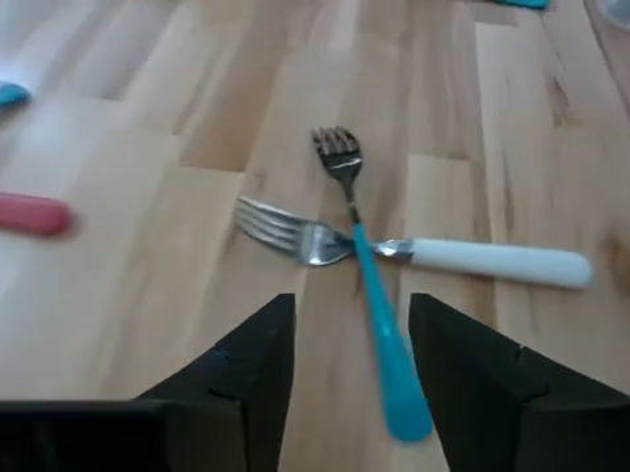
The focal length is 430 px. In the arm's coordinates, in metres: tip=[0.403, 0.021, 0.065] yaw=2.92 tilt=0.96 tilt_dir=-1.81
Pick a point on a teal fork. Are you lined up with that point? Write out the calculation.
Teal fork: pixel (372, 291)
Spot straight below the gripper: (339, 395)
Gap right in the image ≈ 0.015 m
Gap up in the image ≈ 0.044 m
Image right, in the arm's axes = (cos(yaw), sin(yaw)) = (cos(2.92), sin(2.92)) = (-0.976, 0.220)
Image up, in the arm's axes = (-sin(yaw), cos(yaw)) = (-0.220, -0.976)
Move = gap right · image right + gap up · image up = 0.015 · (-0.976, 0.220) + 0.044 · (-0.220, -0.976) = (-0.024, -0.040) m
New position = tip + move = (0.403, 0.021) + (-0.024, -0.040) = (0.379, -0.019) m
Distance to move = √((-0.024)² + (-0.040)²) = 0.047 m
Lined up (within 0.02 m)? 0.047 ≥ 0.02, so no
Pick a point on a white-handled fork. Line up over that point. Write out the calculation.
White-handled fork: pixel (421, 249)
Spot straight below the gripper: (339, 395)
Gap right in the image ≈ 0.040 m
Gap up in the image ≈ 0.065 m
Image right, in the arm's axes = (cos(yaw), sin(yaw)) = (cos(2.92), sin(2.92)) = (-0.976, 0.220)
Image up, in the arm's axes = (-sin(yaw), cos(yaw)) = (-0.220, -0.976)
Move = gap right · image right + gap up · image up = 0.040 · (-0.976, 0.220) + 0.065 · (-0.220, -0.976) = (-0.053, -0.055) m
New position = tip + move = (0.403, 0.021) + (-0.053, -0.055) = (0.350, -0.034) m
Distance to move = √((-0.053)² + (-0.055)²) = 0.076 m
Lined up before moving (within 0.02 m)? 0.076 ≥ 0.02, so no
